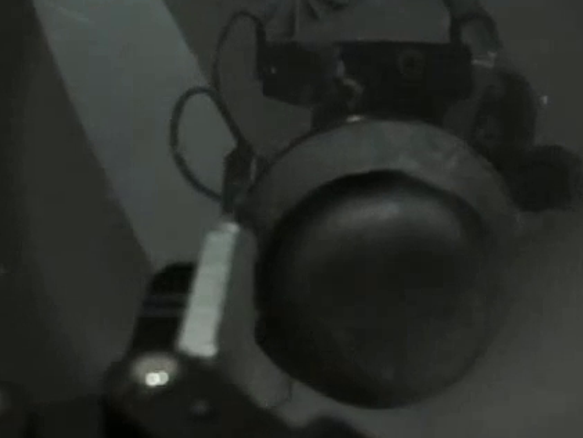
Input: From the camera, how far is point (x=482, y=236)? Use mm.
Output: 197
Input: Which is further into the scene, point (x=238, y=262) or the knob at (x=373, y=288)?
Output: knob at (x=373, y=288)
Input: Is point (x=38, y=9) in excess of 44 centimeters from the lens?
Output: No
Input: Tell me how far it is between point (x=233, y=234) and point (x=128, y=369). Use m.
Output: 0.038
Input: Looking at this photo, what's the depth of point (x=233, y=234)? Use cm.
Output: 15.3
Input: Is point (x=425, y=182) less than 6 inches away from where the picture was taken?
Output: No
